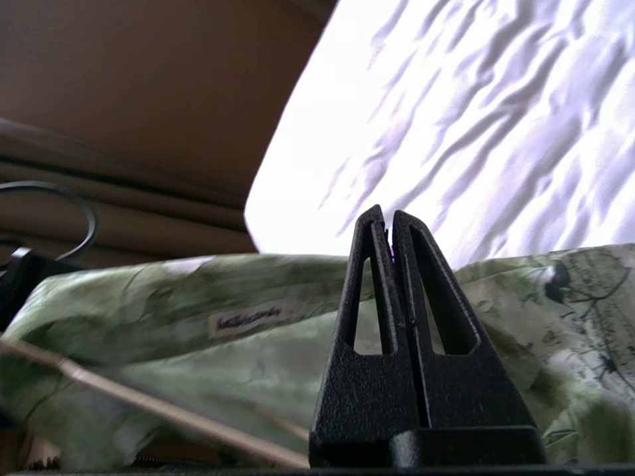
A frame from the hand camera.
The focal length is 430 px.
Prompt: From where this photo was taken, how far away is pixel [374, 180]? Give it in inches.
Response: 21.6 inches.

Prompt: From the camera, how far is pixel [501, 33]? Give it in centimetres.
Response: 43.3 centimetres.

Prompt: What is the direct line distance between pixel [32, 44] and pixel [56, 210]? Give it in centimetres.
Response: 45.4 centimetres.

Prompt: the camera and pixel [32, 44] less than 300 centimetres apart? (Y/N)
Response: Y.

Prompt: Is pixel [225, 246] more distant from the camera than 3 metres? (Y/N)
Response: N.

